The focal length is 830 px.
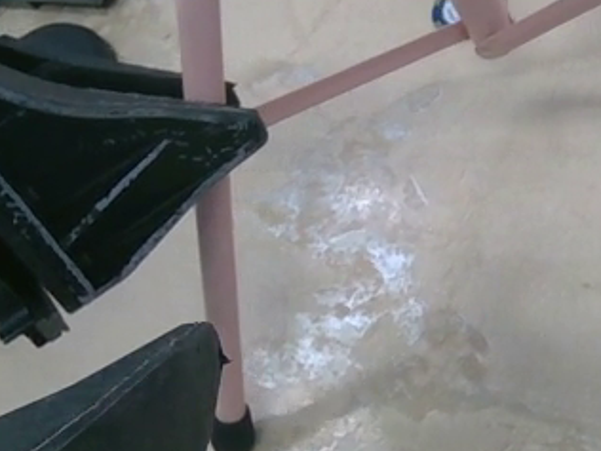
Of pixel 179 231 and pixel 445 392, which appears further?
pixel 179 231

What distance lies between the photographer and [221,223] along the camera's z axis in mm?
304

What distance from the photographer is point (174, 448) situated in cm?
13.0

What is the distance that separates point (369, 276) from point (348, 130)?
86mm

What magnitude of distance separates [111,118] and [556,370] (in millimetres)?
199

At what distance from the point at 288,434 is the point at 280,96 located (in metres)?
0.19

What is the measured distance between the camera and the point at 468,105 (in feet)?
1.33

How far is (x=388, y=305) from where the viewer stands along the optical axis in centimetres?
38.3

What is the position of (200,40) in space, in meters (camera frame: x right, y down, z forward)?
(-0.030, -0.058, 0.268)

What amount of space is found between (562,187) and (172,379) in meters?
0.27

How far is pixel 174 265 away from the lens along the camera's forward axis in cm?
46.2

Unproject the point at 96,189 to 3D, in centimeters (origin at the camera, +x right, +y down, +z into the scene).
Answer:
(-5.9, -1.1, 25.8)

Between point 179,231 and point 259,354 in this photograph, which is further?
point 179,231

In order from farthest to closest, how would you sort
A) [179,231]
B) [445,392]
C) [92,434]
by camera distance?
1. [179,231]
2. [445,392]
3. [92,434]

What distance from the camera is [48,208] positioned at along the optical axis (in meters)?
0.25

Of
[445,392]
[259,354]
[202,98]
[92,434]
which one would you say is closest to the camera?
[92,434]

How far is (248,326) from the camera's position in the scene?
16.52 inches

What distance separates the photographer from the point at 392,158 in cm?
41.5

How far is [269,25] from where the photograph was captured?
50.0 cm

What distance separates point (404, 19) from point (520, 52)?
0.248 ft

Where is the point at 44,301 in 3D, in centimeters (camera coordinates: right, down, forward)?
(-7.2, 2.2, 25.3)

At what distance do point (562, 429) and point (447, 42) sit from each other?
0.649ft

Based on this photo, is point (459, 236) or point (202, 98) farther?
point (459, 236)
